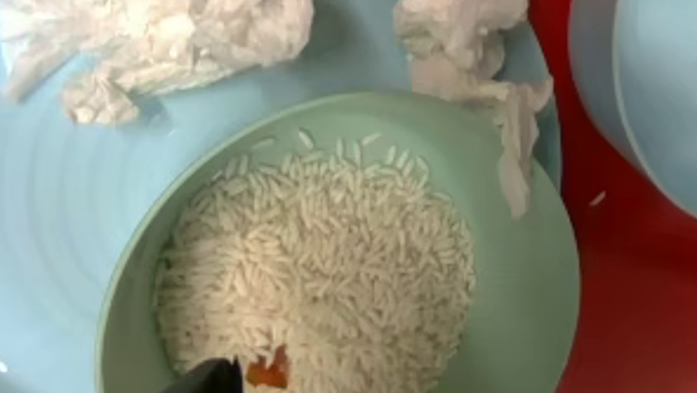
Question: Along the viewing direction, how far away is the surface at column 476, row 340? No need to be exact.
Answer: 238mm

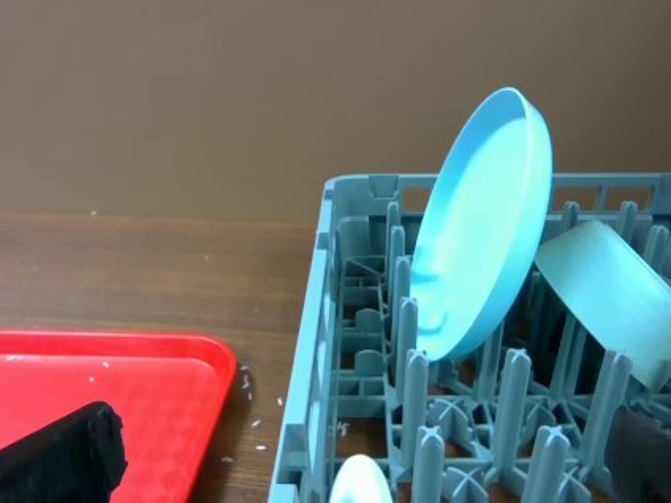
Question: Along the viewing direction, how far away is the surface at column 393, row 92? No need to be exact.
Answer: 558mm

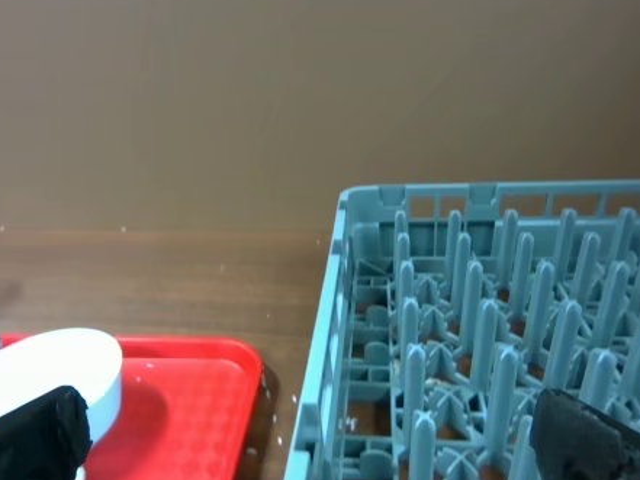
Question: Along the viewing direction, how far away is the surface at column 145, row 383? No need to be exact.
Answer: 399mm

